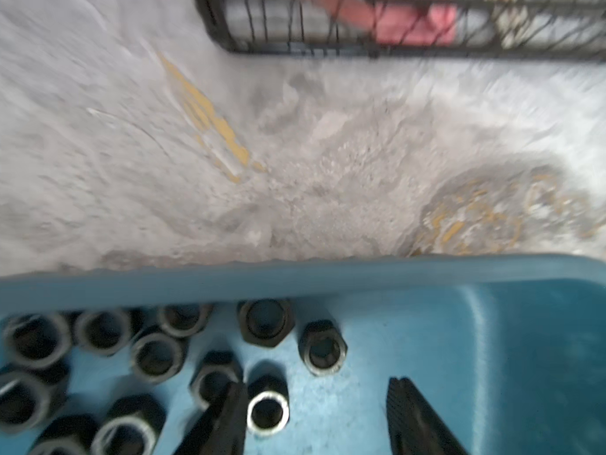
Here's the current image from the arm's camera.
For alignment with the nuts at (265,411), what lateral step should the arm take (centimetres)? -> 2.1 centimetres to the left
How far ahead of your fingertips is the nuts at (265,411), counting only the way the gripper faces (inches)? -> About 0.4 inches
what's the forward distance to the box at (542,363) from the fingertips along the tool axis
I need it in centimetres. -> About 1.3 centimetres
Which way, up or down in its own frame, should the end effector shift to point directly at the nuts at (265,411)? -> Down
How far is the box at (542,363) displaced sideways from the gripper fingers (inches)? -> 3.3 inches to the right
